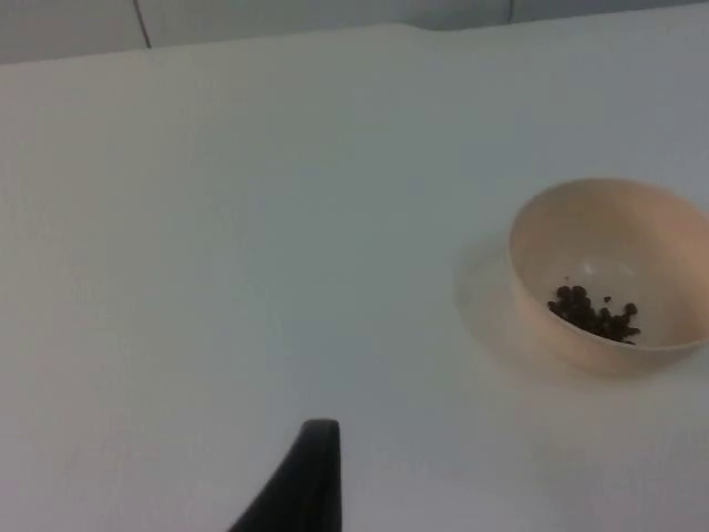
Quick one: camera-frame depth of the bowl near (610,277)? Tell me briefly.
Maybe 51.1 centimetres.
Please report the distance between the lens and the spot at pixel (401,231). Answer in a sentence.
That's 54.5 centimetres.
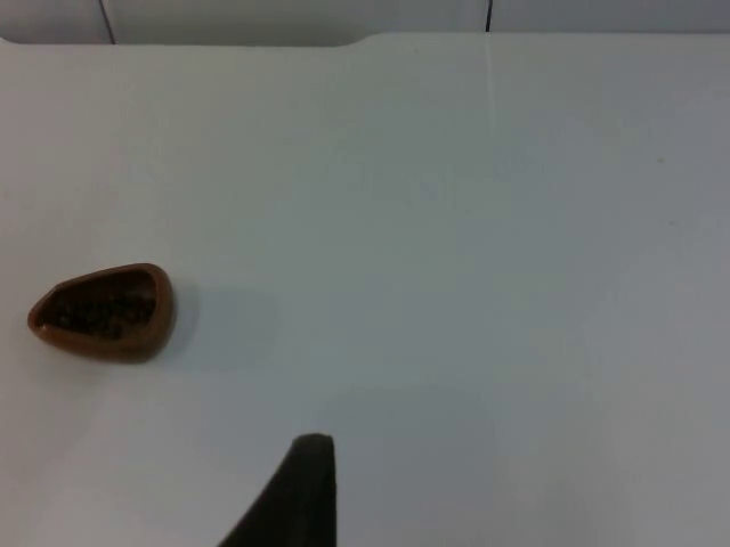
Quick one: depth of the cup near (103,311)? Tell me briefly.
Maybe 47.6 centimetres.
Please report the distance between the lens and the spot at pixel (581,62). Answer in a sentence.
That's 68.2 centimetres.
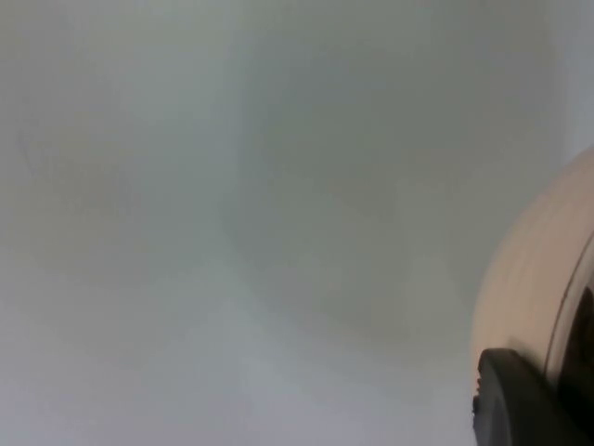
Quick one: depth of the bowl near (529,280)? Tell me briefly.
Maybe 11.1 centimetres.
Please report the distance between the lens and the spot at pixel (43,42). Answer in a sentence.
That's 18.1 centimetres.
